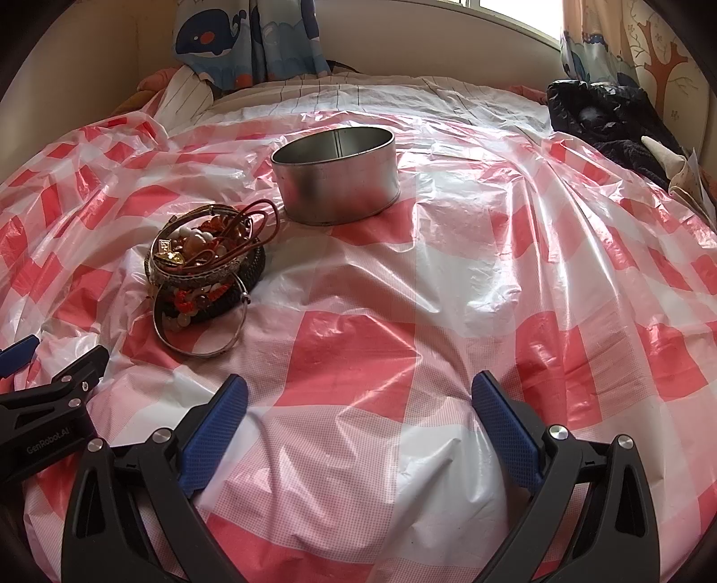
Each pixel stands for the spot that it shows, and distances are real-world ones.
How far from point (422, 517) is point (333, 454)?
3.8 cm

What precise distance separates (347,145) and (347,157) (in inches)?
3.51

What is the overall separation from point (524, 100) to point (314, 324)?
106.1 centimetres

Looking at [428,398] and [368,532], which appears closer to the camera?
[368,532]

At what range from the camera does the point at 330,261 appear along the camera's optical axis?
0.16 metres

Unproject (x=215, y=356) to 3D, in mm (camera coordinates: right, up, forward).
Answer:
(-71, -27, 120)

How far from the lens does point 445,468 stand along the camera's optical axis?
3.12 inches

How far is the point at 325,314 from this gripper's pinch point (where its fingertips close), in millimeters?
37

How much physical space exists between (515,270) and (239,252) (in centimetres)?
15.6

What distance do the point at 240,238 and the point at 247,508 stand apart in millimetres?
147

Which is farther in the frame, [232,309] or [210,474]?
[232,309]

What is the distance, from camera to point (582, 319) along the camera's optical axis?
11.0cm

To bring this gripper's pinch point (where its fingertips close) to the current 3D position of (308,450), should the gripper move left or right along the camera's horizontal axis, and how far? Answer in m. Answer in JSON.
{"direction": "left", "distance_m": 0.019}

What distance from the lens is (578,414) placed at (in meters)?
0.08

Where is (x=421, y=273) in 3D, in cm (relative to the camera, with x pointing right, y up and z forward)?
(3.4, 1.6, 15.0)

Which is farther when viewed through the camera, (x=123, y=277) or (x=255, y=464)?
(x=123, y=277)

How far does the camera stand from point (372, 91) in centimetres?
57.6

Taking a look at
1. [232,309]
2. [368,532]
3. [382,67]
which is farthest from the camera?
[382,67]

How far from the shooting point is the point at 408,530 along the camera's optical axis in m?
0.07

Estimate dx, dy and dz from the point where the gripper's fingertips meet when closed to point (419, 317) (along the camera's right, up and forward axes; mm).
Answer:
(28, 29, 3)

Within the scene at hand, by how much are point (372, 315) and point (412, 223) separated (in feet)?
0.25

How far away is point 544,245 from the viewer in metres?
0.15

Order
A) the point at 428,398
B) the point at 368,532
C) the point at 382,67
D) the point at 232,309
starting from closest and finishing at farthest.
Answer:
the point at 368,532 < the point at 428,398 < the point at 232,309 < the point at 382,67

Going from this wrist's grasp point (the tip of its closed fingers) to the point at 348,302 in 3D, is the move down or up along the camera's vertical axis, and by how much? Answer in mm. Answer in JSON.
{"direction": "up", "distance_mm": 36}

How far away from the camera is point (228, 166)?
0.24m

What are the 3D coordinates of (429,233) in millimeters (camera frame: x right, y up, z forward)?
(44, 44, 171)

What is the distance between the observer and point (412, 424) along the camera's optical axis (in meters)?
0.09
